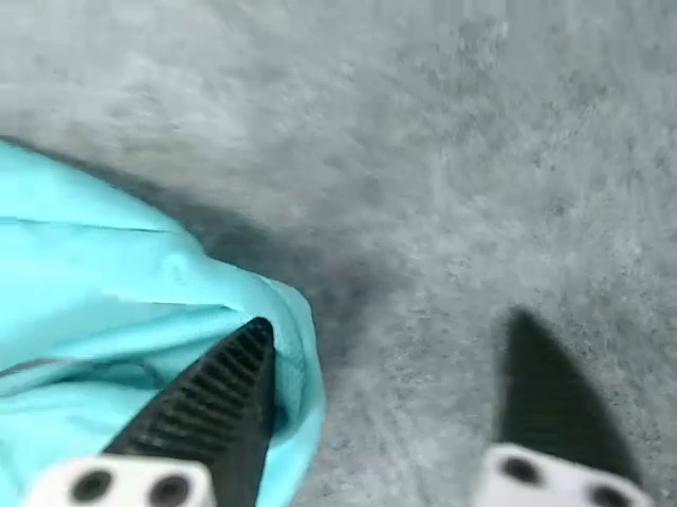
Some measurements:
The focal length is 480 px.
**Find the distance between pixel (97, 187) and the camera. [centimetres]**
14.6

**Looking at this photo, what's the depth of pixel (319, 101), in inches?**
5.8

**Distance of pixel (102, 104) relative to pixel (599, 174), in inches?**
6.1

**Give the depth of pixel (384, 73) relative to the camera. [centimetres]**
14.3

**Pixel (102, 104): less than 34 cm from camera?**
yep

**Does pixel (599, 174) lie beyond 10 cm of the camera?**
yep

